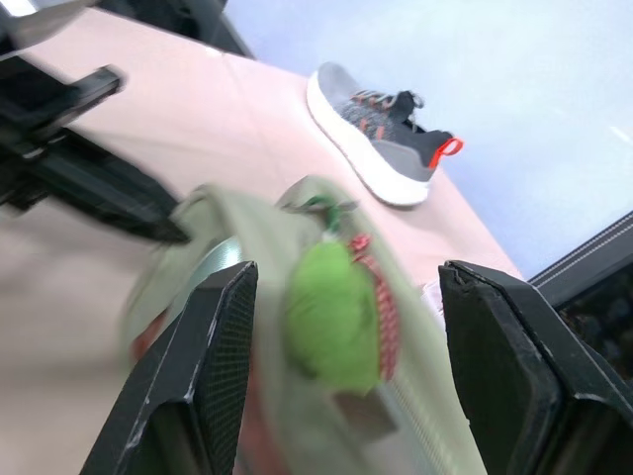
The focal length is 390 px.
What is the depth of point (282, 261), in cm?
15.1
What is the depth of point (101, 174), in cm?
17.1
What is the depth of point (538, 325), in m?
0.066
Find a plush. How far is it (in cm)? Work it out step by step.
Pixel: (331, 311)
Edges: (339, 240), (345, 391)
Size in the image = √((345 - 339)² + (391 - 240)²) = 151 px
Actual size ≈ 5.5 cm
Distance = focal length · actual size / size in the image = 390 · 5.5 / 151 = 14.2 cm
